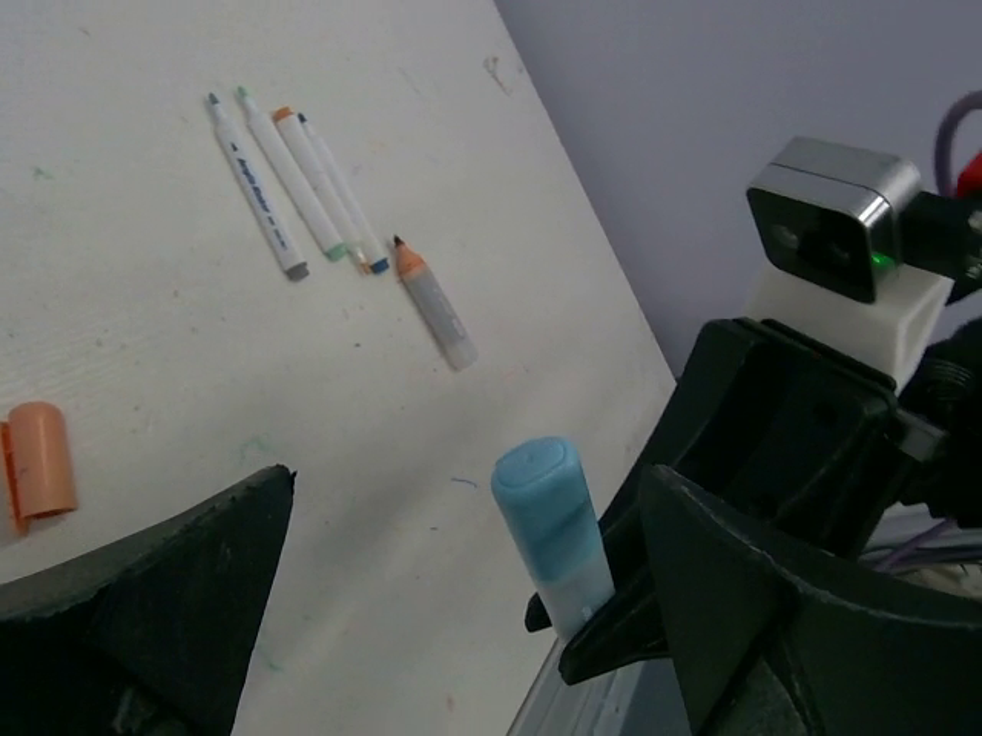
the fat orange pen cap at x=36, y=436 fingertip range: 16.4 centimetres
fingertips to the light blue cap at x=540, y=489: 1.9 centimetres
